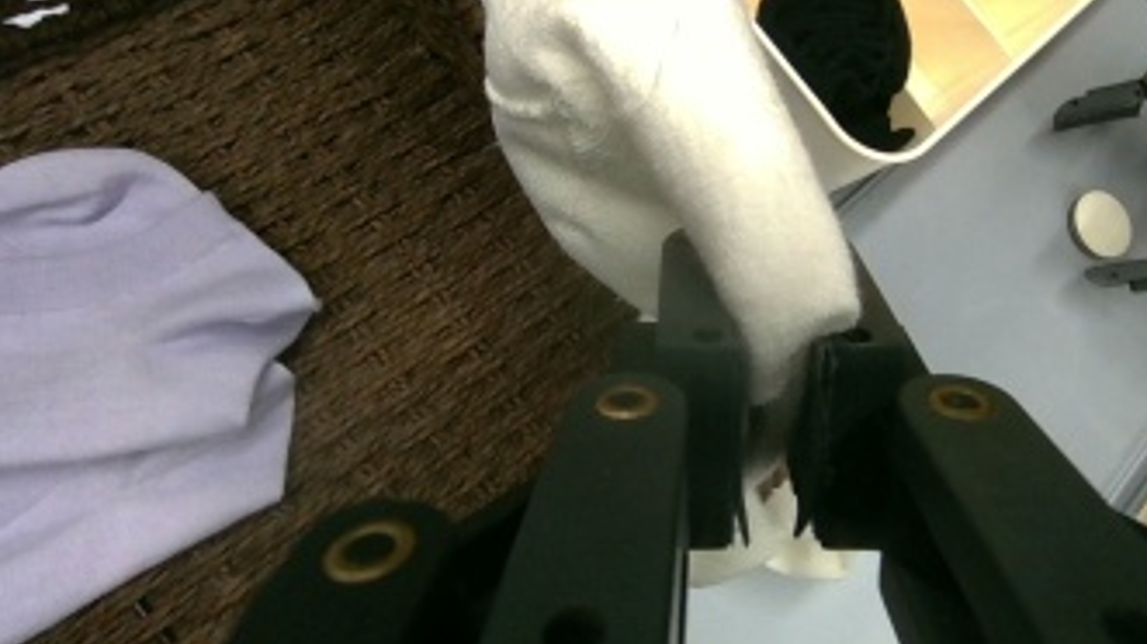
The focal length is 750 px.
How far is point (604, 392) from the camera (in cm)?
7.3
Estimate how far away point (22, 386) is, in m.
0.219
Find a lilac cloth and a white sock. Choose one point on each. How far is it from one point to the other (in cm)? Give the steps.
Lilac cloth: at (81, 354), depth ≈ 22.6 cm
White sock: at (656, 95), depth ≈ 8.4 cm
Offset across the image ≈ 18.6 cm
Depth offset = 22.6 − 8.4 = 14.2 cm
Straight-line distance = √(offset across the image² + depth offset²) = √(18.6² + 14.2²) = 23.4 cm
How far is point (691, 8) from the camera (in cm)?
8.7
